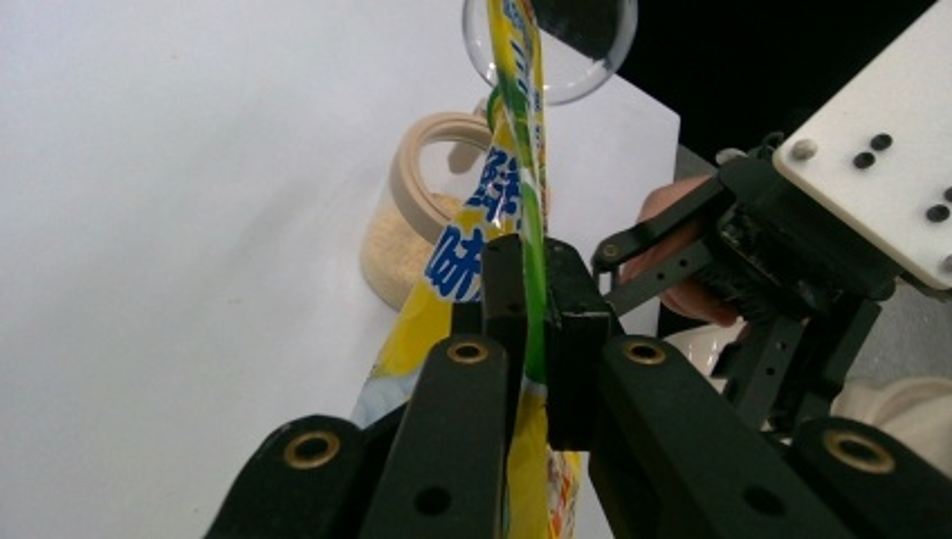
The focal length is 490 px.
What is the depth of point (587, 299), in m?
0.08
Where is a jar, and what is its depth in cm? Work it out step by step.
Location: (445, 144)
Opposite edges: (384, 301), (459, 113)
Span in the image = √((459 - 384)² + (301 - 113)²) = 202 px
Physical span ≈ 11.3 cm
Distance = focal length · physical span / span in the image = 490 · 11.3 / 202 = 27.4 cm
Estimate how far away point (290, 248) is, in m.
0.28
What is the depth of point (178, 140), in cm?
28.4
